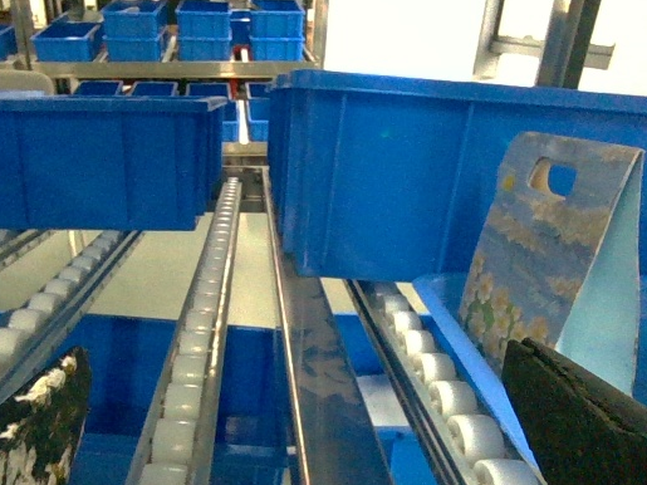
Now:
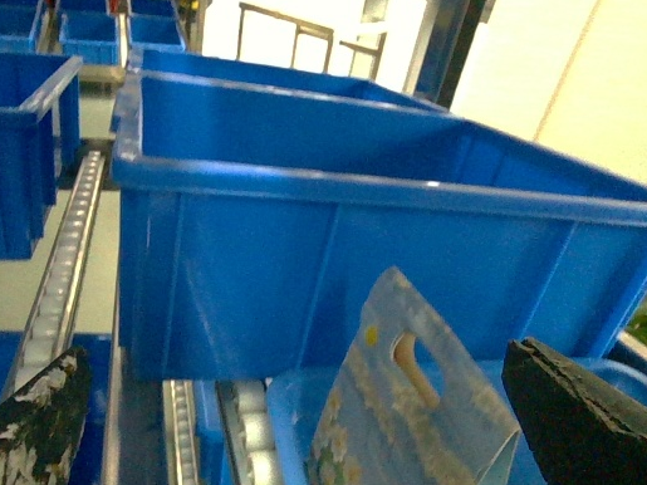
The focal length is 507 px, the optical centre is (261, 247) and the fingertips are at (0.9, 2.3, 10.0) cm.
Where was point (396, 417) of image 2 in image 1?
[537, 225]
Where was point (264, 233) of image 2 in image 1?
[407, 132]
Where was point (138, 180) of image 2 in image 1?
[309, 81]
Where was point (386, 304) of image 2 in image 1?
[519, 152]
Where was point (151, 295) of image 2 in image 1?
[314, 191]
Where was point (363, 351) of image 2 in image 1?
[502, 199]
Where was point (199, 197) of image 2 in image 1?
[354, 99]
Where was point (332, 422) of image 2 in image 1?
[477, 278]
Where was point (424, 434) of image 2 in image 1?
[563, 216]
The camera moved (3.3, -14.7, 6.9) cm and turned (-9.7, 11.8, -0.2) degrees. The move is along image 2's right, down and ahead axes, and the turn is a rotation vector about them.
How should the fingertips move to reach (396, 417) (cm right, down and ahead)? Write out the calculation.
Same point in image 1: (537, 225)
Lens distortion: small
With the camera's turn undone = (537, 225) rotated by (9.7, -11.8, 0.2) degrees = (418, 144)
Shift in y = 144 - 417 = -273 px
Pixels from centre = 144 - 247 = -103 px
Depth = (focal length * move down - pixels from centre * move ahead) / shift = (507 * (-14.7) - (-103) * 6.9) / (-273) = (-7452.9 - (-710.7)) / (-273) = -6742.2 / (-273) = 24.7 cm
Right of the camera = (x - centre x) * depth / focal length = (396 - 261) * 24.7 / 507 = 6.6 cm
Down from the camera = (y - centre y) * depth / focal length = (417 - 247) * 24.7 / 507 = 8.3 cm
Offset = (right, down, depth) - fingertips = (6.6, 8.3, 24.7) - (0.9, 2.3, 10.0) = (5.7, 6.0, 14.7) cm
If I closed now, would that point be between the fingertips? no
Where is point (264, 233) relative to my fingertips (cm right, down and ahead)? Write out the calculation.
Same point in image 1: (407, 132)
Lens distortion: small
With the camera's turn undone = (407, 132) rotated by (9.7, -11.8, 0.2) degrees = (304, 44)
Shift in y = 44 - 233 = -189 px
Pixels from centre = 44 - 247 = -203 px
Depth = (focal length * move down - pixels from centre * move ahead) / shift = (507 * (-14.7) - (-203) * 6.9) / (-189) = (-7452.9 - (-1400.7)) / (-189) = -6052.2 / (-189) = 32.0 cm
Right of the camera = (x - centre x) * depth / focal length = (264 - 261) * 32.0 / 507 = 0.2 cm
Down from the camera = (y - centre y) * depth / focal length = (233 - 247) * 32.0 / 507 = -0.9 cm
Offset = (right, down, depth) - fingertips = (0.2, -0.9, 32.0) - (0.9, 2.3, 10.0) = (-0.7, -3.2, 22.0) cm
If I closed now, would that point be between the fingertips? no
